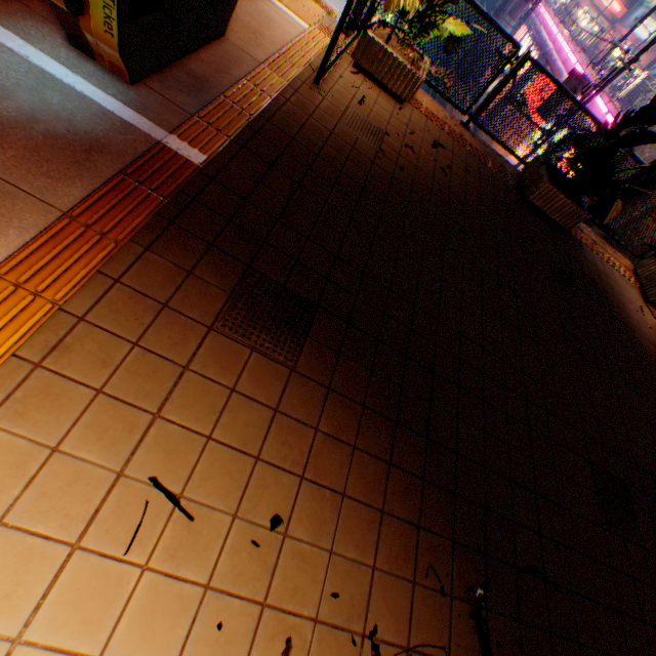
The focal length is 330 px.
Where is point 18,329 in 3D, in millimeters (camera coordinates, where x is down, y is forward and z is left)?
(7, 1571, 1480)

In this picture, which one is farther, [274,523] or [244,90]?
[244,90]

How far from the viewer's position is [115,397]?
1640mm

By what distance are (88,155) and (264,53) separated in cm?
280

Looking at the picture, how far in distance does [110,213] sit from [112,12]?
53.7 inches

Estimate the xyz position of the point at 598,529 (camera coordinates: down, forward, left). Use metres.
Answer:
(1.77, 2.88, -2.37)

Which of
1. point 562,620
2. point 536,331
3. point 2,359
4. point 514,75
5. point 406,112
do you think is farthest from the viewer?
point 514,75

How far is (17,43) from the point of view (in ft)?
7.55

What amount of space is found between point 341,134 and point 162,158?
2.22 m

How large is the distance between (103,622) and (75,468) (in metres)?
0.61

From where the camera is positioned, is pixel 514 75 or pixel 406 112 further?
pixel 514 75

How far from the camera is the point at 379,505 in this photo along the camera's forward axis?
6.68 feet

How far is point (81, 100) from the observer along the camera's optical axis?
234cm

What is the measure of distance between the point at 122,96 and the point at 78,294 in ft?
5.88

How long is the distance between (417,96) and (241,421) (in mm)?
6168

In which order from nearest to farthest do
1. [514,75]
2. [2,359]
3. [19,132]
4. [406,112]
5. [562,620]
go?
1. [2,359]
2. [19,132]
3. [562,620]
4. [406,112]
5. [514,75]

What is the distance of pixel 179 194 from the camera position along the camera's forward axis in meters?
2.38

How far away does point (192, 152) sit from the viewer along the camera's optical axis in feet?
8.50

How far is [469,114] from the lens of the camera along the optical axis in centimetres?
586

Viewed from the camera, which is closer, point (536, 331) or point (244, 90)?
point (244, 90)

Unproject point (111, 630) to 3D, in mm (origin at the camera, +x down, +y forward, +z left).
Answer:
(1190, 1289, 852)

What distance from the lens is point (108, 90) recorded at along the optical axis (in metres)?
2.49

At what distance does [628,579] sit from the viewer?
278cm
